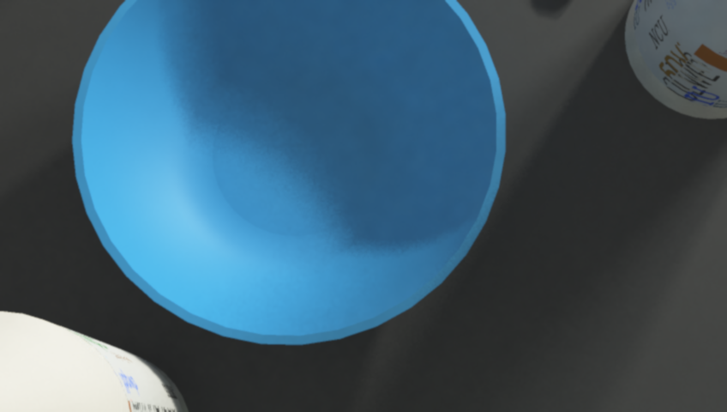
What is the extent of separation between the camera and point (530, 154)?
427 millimetres

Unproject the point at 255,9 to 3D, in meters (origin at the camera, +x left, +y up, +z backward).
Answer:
(0.040, 0.072, -0.421)

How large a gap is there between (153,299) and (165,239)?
0.03m

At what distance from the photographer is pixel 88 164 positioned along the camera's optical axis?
0.39 meters

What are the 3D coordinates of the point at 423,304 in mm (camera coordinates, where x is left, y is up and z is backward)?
(-22, -36, -415)

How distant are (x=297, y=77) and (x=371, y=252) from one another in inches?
2.88

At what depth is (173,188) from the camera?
0.41m

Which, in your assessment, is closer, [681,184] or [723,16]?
[723,16]

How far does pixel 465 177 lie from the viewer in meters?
0.40

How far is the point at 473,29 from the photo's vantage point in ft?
1.29

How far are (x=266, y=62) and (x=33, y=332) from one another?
177mm

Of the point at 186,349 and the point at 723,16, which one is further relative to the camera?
the point at 186,349

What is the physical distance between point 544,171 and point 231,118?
118 mm

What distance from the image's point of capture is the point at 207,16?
417 mm

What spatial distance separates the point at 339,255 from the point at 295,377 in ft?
0.15

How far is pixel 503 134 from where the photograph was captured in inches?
15.21

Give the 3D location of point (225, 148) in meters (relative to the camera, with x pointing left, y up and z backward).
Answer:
(0.051, 0.021, -0.423)

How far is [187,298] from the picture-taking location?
0.38 meters

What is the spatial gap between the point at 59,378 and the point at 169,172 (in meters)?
0.15

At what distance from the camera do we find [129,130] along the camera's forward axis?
407 millimetres
